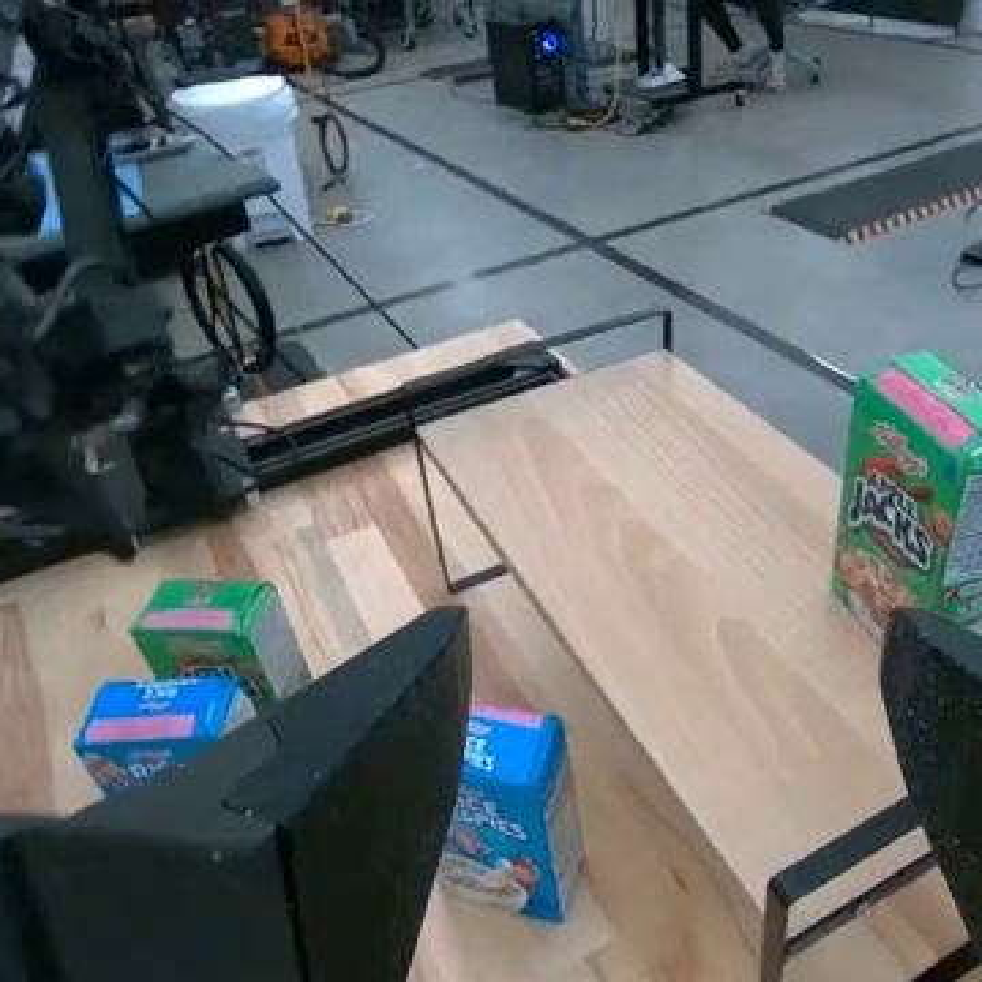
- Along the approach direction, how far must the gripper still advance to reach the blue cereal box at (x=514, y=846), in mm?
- Approximately 246 millimetres.
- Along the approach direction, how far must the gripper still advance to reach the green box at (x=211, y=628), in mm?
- Approximately 339 millimetres.
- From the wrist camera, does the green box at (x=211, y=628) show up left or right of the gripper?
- Left, I think.
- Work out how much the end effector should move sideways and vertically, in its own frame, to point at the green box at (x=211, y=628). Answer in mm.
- The in-plane displacement from the gripper axis to the green box at (x=211, y=628) amounts to 229 millimetres left and 187 millimetres down.
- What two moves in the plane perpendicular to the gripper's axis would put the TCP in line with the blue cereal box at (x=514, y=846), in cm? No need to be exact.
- The gripper should go 5 centimetres left and 26 centimetres down.
